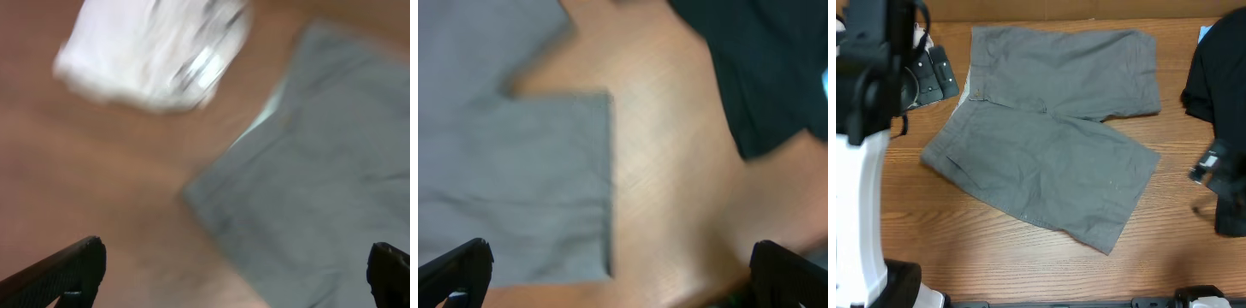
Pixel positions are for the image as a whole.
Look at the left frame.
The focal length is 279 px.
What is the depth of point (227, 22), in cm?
48.7
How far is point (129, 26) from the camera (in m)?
0.466
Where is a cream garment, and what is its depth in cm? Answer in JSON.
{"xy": [152, 51], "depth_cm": 47.4}
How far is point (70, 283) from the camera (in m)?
0.077
